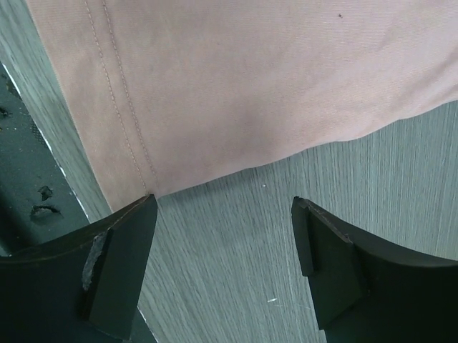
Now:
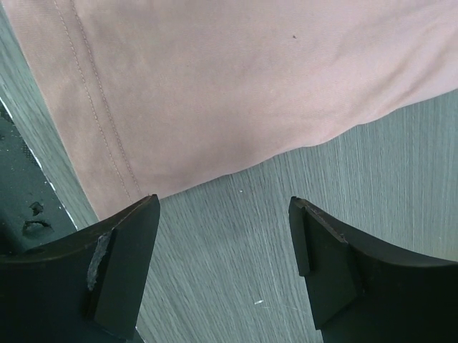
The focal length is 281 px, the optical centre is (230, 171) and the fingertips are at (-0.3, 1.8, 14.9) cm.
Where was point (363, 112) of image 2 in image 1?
[405, 106]
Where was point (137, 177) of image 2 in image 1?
[155, 167]
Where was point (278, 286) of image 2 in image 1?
[293, 284]
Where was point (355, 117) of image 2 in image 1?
[396, 111]
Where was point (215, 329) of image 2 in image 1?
[226, 324]
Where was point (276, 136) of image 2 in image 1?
[308, 129]
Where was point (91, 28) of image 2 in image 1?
out of view
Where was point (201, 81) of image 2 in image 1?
[231, 62]
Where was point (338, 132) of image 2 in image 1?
[376, 127]
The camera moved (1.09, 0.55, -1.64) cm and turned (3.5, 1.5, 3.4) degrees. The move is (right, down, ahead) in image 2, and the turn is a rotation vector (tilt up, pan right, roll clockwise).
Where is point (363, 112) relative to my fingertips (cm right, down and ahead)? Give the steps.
In image 1: (405, 106)
Lens distortion: small
Corrected for the turn = (405, 106) rotated by (-3.5, -1.5, -3.4) degrees = (389, 115)
Parallax in x = 389 - 363 = 26 px
Pixels from centre = 389 - 230 = 159 px
Depth = (focal length · move right - pixels from centre · move ahead) / parallax = (281 · 1.09 - 159 · (-1.64)) / 26 = (306.29 - (-260.76)) / 26 = 567.05 / 26 = 21.8 cm
Right of the camera = (x - centre x) · depth / focal length = (363 - 230) · 21.8 / 281 = 10.3 cm
Down from the camera = (y - centre y) · depth / focal length = (112 - 171) · 21.8 / 281 = -4.6 cm
From the fingertips = (right, down, depth) - fingertips = (10.3, -4.6, 21.8) - (-0.3, 1.8, 14.9) = (10.6, -6.4, 6.9) cm
Between the fingers? no
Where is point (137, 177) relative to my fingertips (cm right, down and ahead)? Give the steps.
In image 1: (155, 167)
Lens distortion: small
Corrected for the turn = (155, 167) rotated by (-3.5, -1.5, -3.4) degrees = (147, 189)
Parallax in y = 189 - 177 = 12 px
Pixels from centre = 189 - 171 = 18 px
Depth = (focal length · move down - pixels from centre · move ahead) / parallax = (281 · 0.55 - 18 · (-1.64)) / 12 = (154.55 - (-29.52)) / 12 = 184.07 / 12 = 15.3 cm
Right of the camera = (x - centre x) · depth / focal length = (137 - 230) · 15.3 / 281 = -5.1 cm
Down from the camera = (y - centre y) · depth / focal length = (177 - 171) · 15.3 / 281 = 0.3 cm
From the fingertips = (right, down, depth) - fingertips = (-5.1, 0.3, 15.3) - (-0.3, 1.8, 14.9) = (-4.8, -1.5, 0.4) cm
Between the fingers? maybe
